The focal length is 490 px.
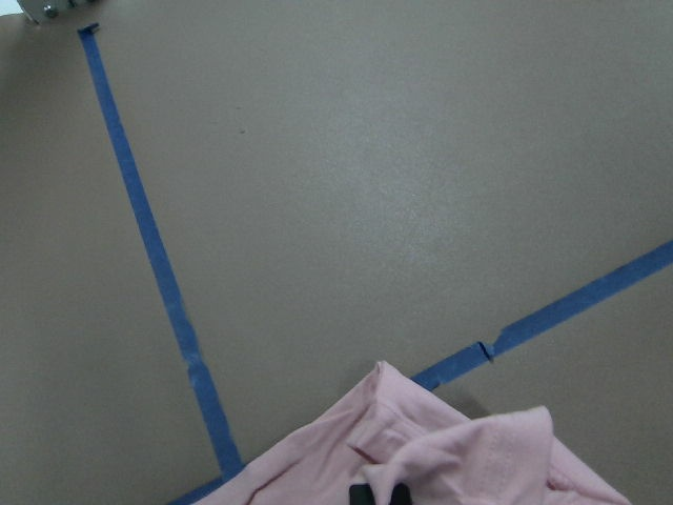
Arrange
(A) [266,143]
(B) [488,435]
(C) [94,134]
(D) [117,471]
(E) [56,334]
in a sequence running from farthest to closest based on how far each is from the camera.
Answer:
(C) [94,134] → (A) [266,143] → (E) [56,334] → (D) [117,471] → (B) [488,435]

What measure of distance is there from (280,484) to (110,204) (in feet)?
0.628

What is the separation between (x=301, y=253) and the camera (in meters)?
0.263

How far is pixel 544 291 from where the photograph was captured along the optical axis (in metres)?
0.235

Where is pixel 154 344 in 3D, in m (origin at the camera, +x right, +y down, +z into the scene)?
(-0.094, 0.048, 0.248)

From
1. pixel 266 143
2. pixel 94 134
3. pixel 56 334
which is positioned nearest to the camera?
pixel 56 334

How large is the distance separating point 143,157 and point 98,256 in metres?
0.071

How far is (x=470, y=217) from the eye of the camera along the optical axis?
260mm

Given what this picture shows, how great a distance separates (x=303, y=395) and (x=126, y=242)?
0.139 metres

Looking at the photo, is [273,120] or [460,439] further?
[273,120]

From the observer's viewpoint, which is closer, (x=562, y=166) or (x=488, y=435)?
(x=488, y=435)

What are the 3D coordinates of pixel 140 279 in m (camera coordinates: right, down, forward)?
(-0.109, 0.016, 0.268)

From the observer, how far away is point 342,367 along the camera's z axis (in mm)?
229

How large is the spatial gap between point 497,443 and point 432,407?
0.106ft

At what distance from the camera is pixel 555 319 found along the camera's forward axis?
0.228 meters

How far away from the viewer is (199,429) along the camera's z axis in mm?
225

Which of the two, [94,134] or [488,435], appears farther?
[94,134]

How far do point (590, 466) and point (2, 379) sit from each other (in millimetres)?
281

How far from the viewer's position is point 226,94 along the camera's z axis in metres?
0.326

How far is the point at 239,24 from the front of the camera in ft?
1.175

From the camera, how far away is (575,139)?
27.6 centimetres

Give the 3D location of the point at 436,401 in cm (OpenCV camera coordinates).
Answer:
(4.3, 6.6, 21.3)

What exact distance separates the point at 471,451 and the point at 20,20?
17.97 inches
